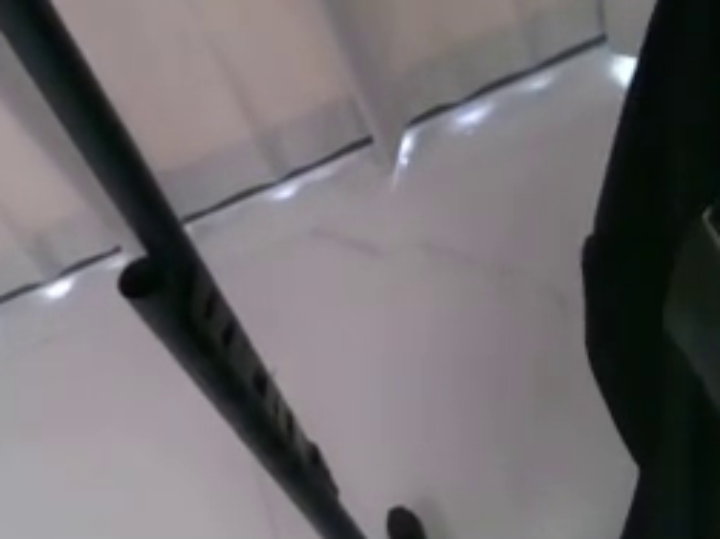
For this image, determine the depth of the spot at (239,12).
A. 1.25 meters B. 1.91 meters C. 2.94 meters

A

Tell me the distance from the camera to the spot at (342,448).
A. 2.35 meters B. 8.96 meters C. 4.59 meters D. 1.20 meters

D

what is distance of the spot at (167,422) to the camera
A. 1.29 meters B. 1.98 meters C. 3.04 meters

A

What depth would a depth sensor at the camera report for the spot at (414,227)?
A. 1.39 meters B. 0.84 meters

A

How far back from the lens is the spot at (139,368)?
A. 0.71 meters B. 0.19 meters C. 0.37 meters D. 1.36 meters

D

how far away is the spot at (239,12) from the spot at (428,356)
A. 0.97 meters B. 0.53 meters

B

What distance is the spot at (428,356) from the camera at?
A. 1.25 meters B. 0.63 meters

A

